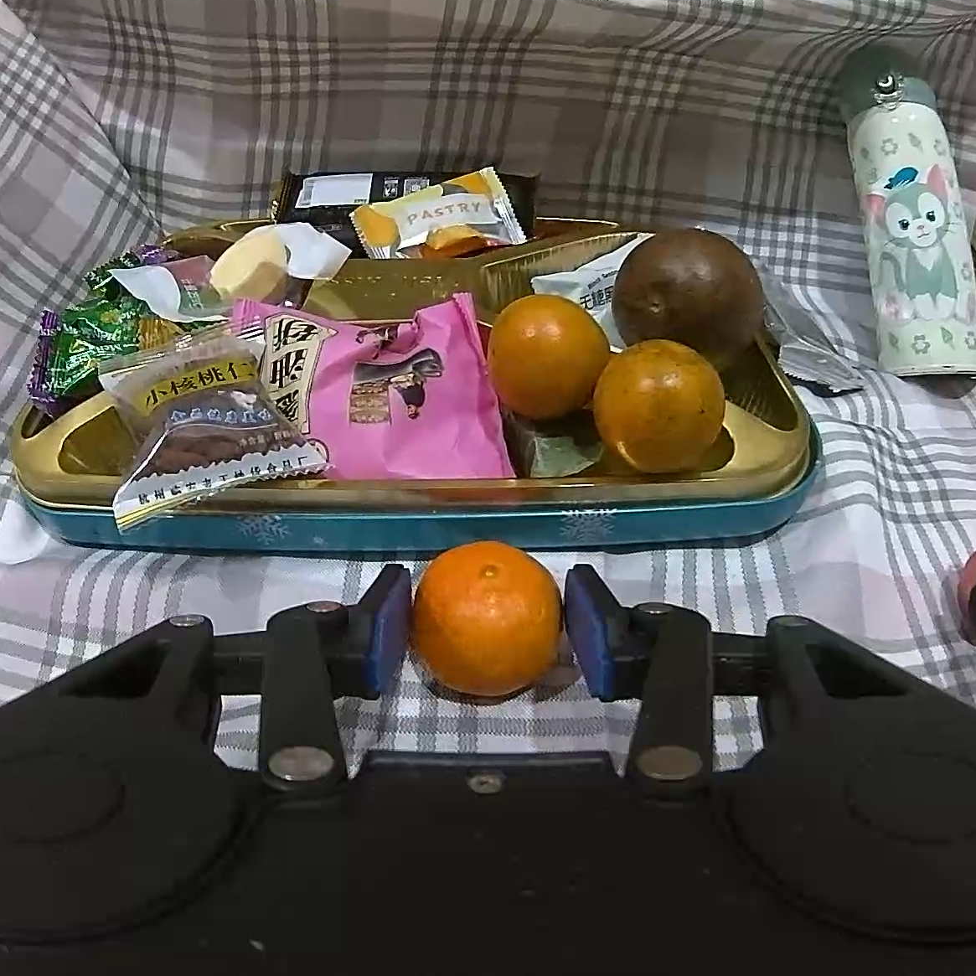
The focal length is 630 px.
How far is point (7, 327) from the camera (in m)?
0.223
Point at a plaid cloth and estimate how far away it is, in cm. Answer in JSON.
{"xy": [901, 474], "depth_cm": 21.7}
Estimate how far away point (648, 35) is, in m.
0.254
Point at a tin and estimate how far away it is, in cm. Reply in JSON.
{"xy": [415, 526], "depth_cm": 18.1}
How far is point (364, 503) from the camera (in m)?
0.179
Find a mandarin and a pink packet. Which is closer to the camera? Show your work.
Mandarin: at (487, 618), depth ≈ 13.2 cm
Pink packet: at (390, 390), depth ≈ 19.4 cm
Comparison: 13.2 < 19.4
Closer: mandarin
